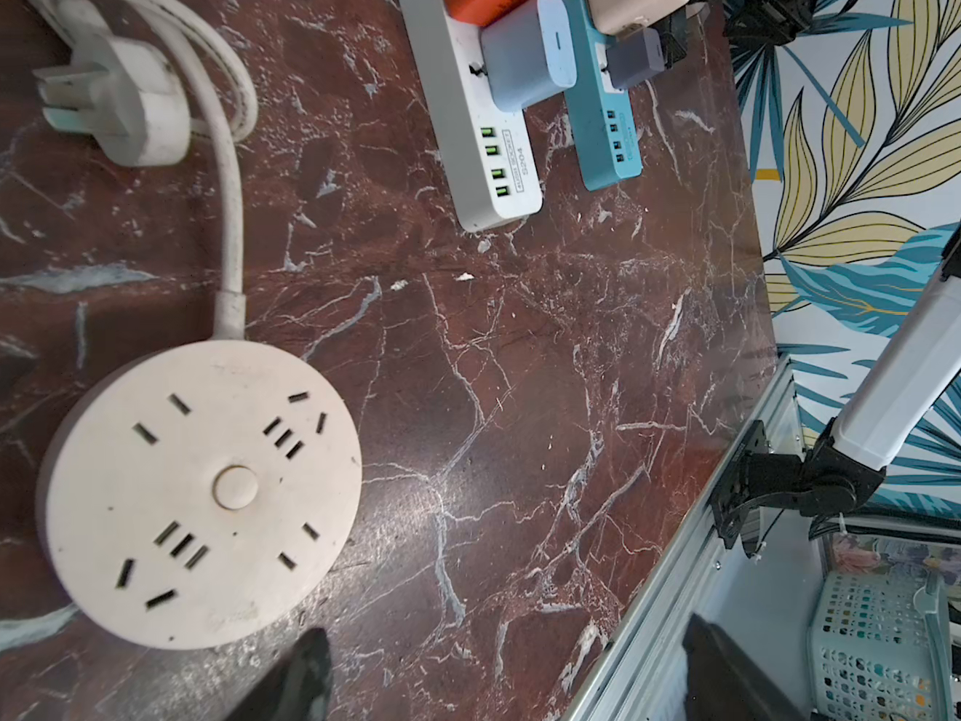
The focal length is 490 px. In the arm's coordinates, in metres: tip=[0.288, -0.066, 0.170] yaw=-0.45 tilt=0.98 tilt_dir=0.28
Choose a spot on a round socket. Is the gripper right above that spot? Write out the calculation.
Round socket: pixel (199, 492)
Where the gripper would land: (258, 547)
Gap right in the picture ≈ -0.020 m
Gap up in the picture ≈ 0.020 m
Picture right, in the arm's axes = (cos(yaw), sin(yaw)) = (cos(-0.45), sin(-0.45)) = (0.900, -0.435)
Picture up, in the arm's axes = (-sin(yaw), cos(yaw)) = (0.435, 0.900)
Move = gap right · picture right + gap up · picture up = -0.020 · (0.900, -0.435) + 0.020 · (0.435, 0.900) = (-0.009, 0.027) m
Target = tip + move = (0.288, -0.066) + (-0.009, 0.027) = (0.279, -0.039) m
Length of the move = √((-0.009)² + 0.027²) = 0.028 m
Lined up (within 0.02 m)? 0.028 ≥ 0.02, so no
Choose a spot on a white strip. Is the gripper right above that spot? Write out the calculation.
White strip: pixel (493, 161)
Where the gripper would land: (258, 547)
Gap right in the picture ≈ 0.117 m
Gap up in the picture ≈ 0.184 m
Picture right, in the arm's axes = (cos(yaw), sin(yaw)) = (cos(-0.45), sin(-0.45)) = (0.900, -0.435)
Picture up, in the arm's axes = (-sin(yaw), cos(yaw)) = (0.435, 0.900)
Move = gap right · picture right + gap up · picture up = 0.117 · (0.900, -0.435) + 0.184 · (0.435, 0.900) = (0.185, 0.115) m
Target = tip + move = (0.288, -0.066) + (0.185, 0.115) = (0.473, 0.049) m
Length of the move = √(0.185² + 0.115²) = 0.218 m
Lined up (within 0.02 m)? 0.218 ≥ 0.02, so no
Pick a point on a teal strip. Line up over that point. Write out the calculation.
Teal strip: pixel (607, 131)
Where the gripper would land: (258, 547)
Gap right in the picture ≈ 0.242 m
Gap up in the picture ≈ 0.257 m
Picture right, in the arm's axes = (cos(yaw), sin(yaw)) = (cos(-0.45), sin(-0.45)) = (0.900, -0.435)
Picture up, in the arm's axes = (-sin(yaw), cos(yaw)) = (0.435, 0.900)
Move = gap right · picture right + gap up · picture up = 0.242 · (0.900, -0.435) + 0.257 · (0.435, 0.900) = (0.330, 0.126) m
Target = tip + move = (0.288, -0.066) + (0.330, 0.126) = (0.618, 0.060) m
Length of the move = √(0.330² + 0.126²) = 0.353 m
Already lined up (within 0.02 m)? 0.353 ≥ 0.02, so no
